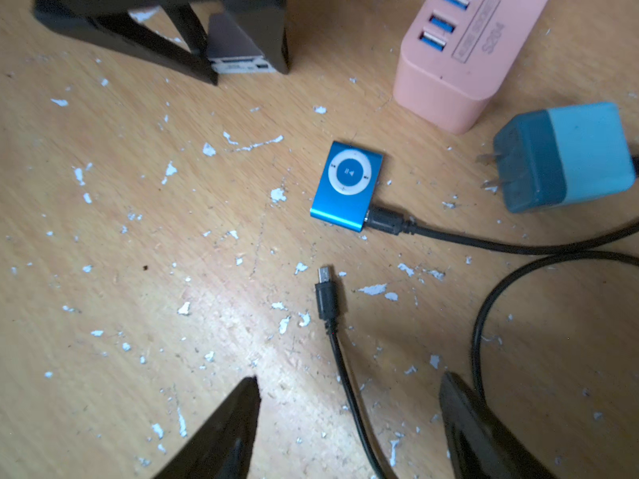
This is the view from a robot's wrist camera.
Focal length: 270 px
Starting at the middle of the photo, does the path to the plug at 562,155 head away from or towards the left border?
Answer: away from
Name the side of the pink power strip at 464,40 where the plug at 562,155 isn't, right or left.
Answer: left
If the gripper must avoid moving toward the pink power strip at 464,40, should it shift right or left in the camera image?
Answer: left
